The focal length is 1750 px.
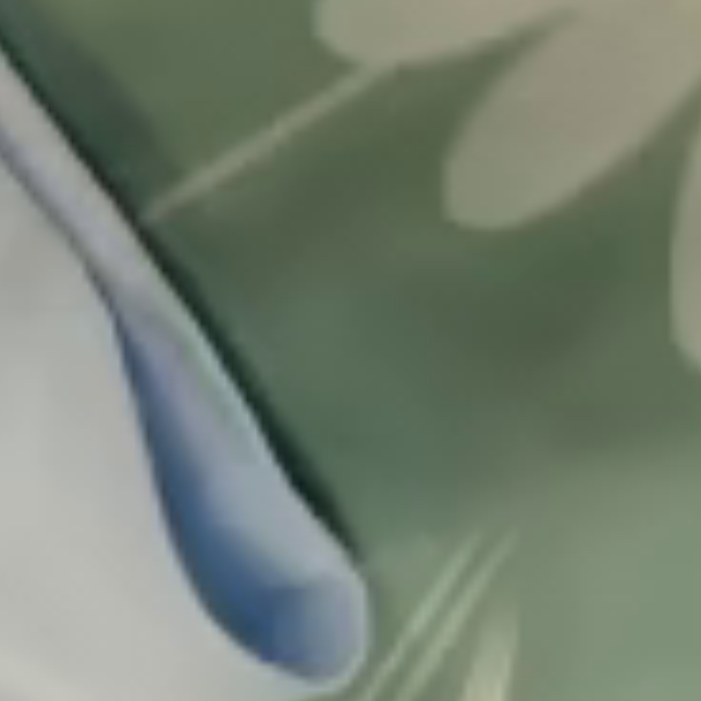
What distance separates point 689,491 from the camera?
21.2 cm

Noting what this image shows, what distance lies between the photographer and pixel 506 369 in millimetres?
214

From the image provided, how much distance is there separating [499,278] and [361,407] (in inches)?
1.13

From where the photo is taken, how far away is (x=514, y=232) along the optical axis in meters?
0.204

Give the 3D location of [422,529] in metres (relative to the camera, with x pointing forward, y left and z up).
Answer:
(0.232, -0.010, -0.024)

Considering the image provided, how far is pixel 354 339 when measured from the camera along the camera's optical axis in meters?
0.221

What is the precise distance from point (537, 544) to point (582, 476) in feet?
0.043

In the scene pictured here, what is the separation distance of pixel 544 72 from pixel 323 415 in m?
0.058

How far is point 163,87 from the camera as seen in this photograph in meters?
0.212

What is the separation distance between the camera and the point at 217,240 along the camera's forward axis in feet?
0.726

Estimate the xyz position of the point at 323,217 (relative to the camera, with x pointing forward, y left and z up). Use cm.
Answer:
(21.4, 0.3, 1.6)

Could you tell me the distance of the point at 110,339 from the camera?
0.218 metres

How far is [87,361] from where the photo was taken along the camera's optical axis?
22.0 cm

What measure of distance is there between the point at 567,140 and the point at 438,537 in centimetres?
6.1

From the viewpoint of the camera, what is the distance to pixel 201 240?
0.728 ft

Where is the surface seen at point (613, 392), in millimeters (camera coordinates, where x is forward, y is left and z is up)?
(209, -32, -5)

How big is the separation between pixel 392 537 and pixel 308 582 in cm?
1.3

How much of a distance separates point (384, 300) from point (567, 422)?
27 mm
